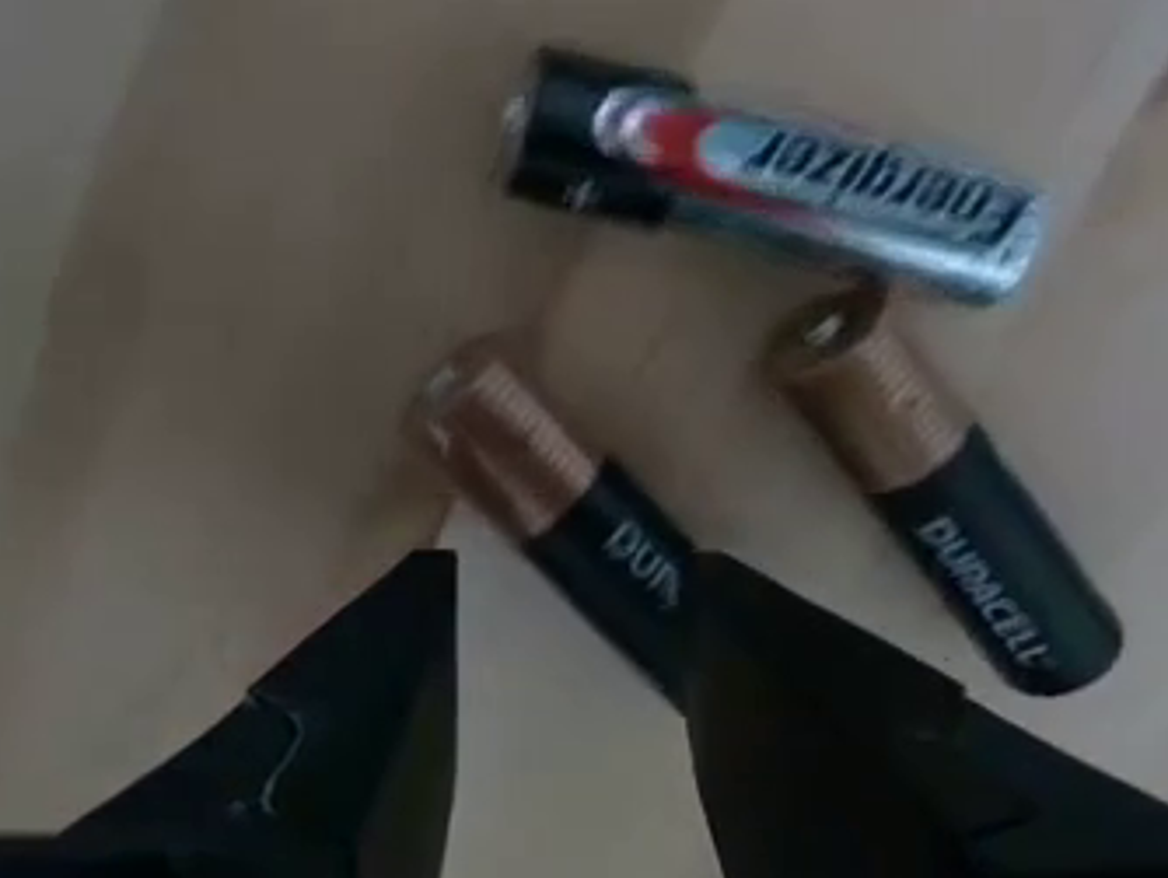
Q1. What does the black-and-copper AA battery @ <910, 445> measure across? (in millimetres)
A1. 12 millimeters

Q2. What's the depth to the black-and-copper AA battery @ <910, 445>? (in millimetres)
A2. 112 millimeters

